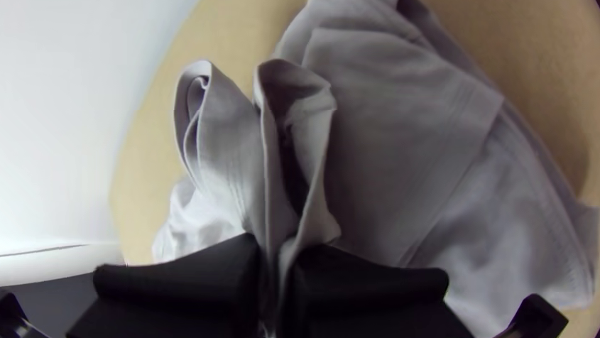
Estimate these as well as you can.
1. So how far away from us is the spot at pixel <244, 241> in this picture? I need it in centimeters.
7.9 cm
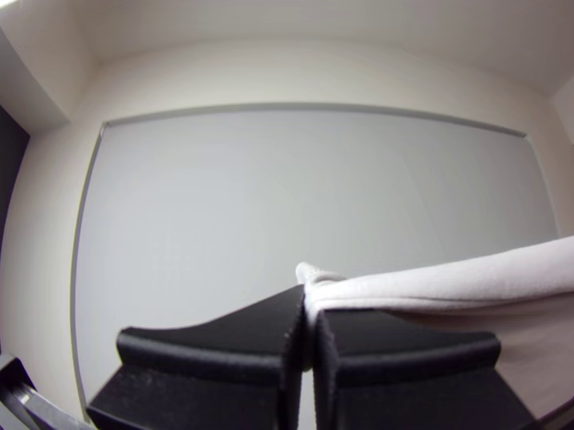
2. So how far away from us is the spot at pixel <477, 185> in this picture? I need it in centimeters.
76.2 cm
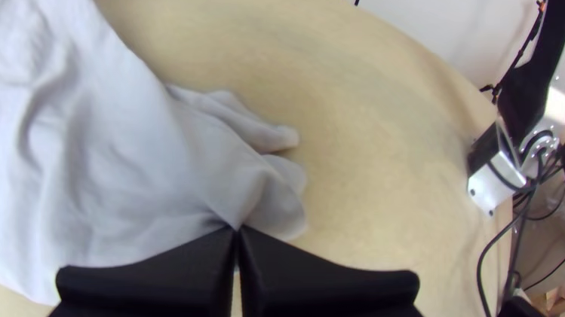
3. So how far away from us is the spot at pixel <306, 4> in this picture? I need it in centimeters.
39.9 cm
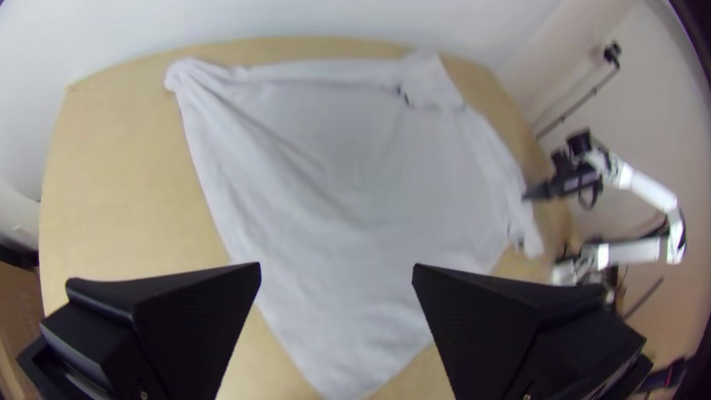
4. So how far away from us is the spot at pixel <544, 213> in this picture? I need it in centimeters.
55.1 cm
